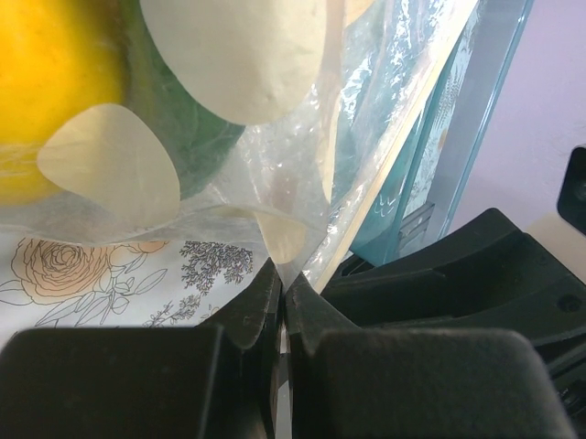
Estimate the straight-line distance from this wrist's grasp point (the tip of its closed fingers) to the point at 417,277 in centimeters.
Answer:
7.0

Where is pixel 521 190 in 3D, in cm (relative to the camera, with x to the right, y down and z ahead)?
(41.8, -5.7, 63.1)

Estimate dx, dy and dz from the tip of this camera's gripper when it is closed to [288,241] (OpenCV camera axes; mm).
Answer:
(2, -11, -22)

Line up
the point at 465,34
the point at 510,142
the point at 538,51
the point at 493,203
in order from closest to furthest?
the point at 465,34
the point at 538,51
the point at 510,142
the point at 493,203

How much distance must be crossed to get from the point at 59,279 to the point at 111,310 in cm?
3.4

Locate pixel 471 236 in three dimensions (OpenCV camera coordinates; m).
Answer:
(0.093, 0.007, 0.179)

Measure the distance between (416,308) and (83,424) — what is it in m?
0.18

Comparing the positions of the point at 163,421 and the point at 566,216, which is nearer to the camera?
the point at 163,421

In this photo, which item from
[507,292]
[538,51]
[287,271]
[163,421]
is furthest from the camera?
[538,51]

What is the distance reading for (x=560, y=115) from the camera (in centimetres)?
57.2

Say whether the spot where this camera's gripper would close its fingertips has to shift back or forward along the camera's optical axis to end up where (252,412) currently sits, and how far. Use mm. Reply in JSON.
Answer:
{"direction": "back", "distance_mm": 91}

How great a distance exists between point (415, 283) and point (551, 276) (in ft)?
0.19

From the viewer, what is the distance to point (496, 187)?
0.65m

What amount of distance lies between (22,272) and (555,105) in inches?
28.41

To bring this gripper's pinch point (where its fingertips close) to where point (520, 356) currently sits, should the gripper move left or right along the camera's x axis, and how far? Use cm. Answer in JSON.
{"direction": "right", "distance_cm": 2.3}

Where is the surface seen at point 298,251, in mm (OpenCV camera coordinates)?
(4, 10, 126)

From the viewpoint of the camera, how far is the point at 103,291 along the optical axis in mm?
166

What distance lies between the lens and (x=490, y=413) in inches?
1.16

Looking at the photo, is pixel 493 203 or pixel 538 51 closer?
pixel 538 51

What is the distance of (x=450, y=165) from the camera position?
0.67m

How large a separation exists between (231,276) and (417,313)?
122 millimetres

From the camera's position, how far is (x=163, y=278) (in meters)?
0.19

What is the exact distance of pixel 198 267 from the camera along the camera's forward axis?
0.21 metres

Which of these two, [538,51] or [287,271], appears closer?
[287,271]

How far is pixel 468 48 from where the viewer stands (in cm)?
54.5

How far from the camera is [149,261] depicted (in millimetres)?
183

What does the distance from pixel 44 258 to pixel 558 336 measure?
0.20 metres
